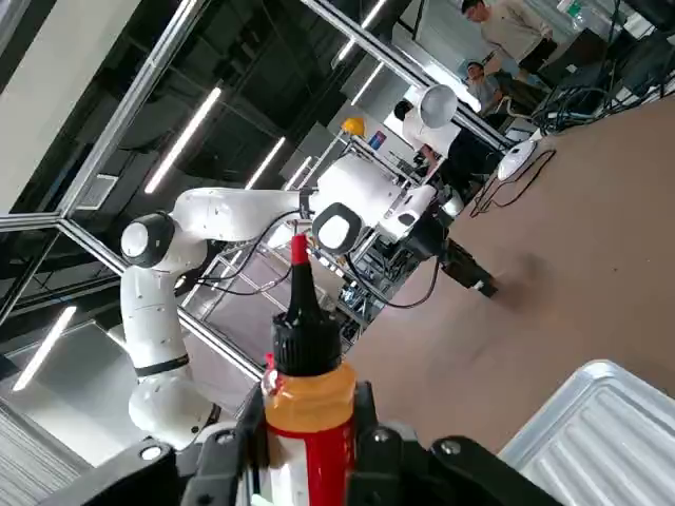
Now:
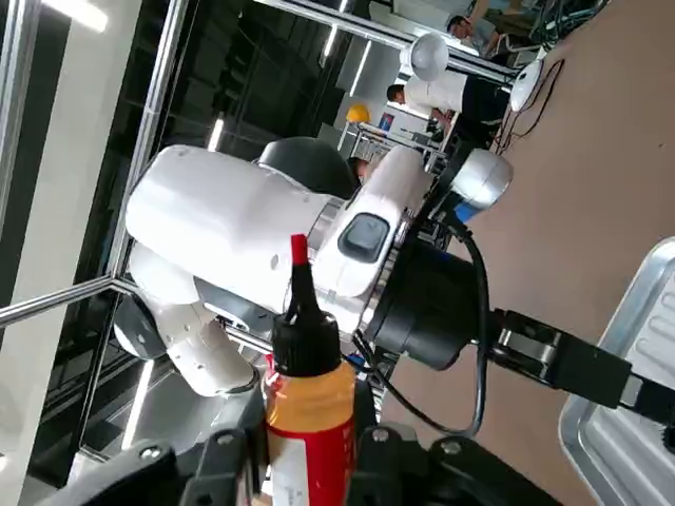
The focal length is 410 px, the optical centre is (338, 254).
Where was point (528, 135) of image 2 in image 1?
[507, 207]
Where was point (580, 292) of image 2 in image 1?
[514, 375]
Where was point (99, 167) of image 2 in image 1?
[79, 96]
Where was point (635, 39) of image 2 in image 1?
[618, 161]
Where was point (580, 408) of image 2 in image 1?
hidden
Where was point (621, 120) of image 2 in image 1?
[589, 230]
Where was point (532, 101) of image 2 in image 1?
[517, 176]
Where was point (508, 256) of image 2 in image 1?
[459, 315]
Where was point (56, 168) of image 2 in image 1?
[30, 82]
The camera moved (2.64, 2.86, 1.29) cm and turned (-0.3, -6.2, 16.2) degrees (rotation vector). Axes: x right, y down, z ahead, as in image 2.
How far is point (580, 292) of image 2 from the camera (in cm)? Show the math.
In image 1: (514, 375)
Lens distortion: small
Without the rotation = (514, 375) rotated by (0.3, 6.2, -16.2) degrees = (597, 316)
Parallax in y = 316 − 292 = 24 px
Pixels from centre = 316 − 254 = 62 px
Depth = (focal length × move down − pixels from centre × move ahead) / parallax = (410 × 2.86 − 62 × 1.29) / 24 = (1172.6 − 79.98) / 24 = 1092.62 / 24 = 45.5 cm
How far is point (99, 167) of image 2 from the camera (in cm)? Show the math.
In image 1: (79, 96)
Lens distortion: small
Without the rotation = (79, 96) rotated by (0.3, 6.2, -16.2) degrees = (105, 171)
Parallax in x = 105 − 99 = 6 px, too small to triangulate
Estimated depth ≈ 268.0 cm
